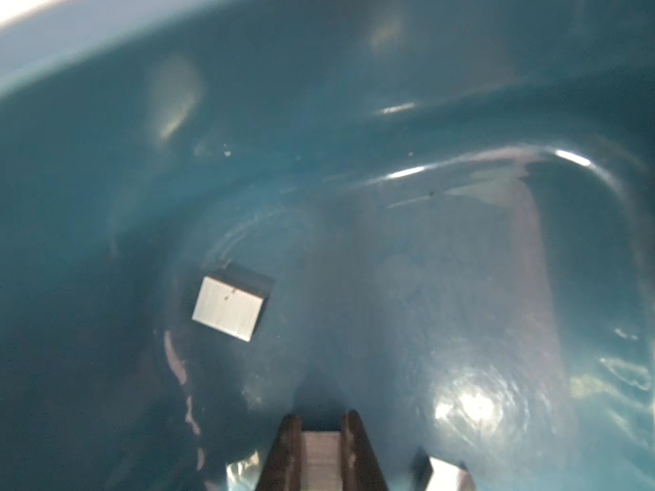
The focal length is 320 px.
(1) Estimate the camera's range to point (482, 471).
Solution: 9.9 centimetres
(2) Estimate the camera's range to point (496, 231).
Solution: 9.1 centimetres
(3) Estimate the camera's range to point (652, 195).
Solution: 8.6 centimetres
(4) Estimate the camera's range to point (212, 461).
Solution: 10.0 centimetres
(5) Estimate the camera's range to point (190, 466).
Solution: 9.9 centimetres
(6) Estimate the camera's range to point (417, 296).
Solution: 9.4 centimetres
